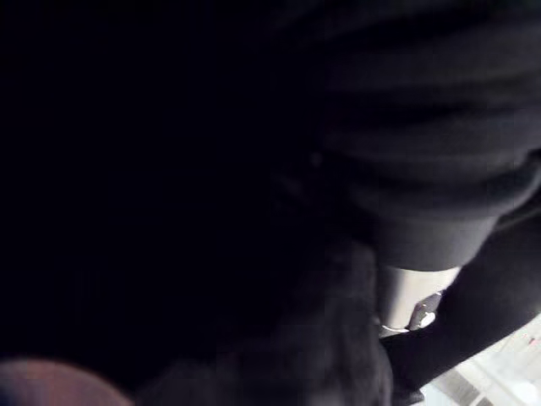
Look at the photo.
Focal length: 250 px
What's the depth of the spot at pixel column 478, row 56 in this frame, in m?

About 0.09 m

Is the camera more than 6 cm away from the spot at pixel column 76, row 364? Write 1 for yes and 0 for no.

1

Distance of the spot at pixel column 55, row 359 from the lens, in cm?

About 11 cm

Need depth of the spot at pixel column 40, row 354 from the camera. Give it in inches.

About 4 in

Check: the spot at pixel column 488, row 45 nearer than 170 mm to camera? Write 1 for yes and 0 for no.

1

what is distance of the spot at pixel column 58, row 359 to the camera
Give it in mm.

About 108 mm

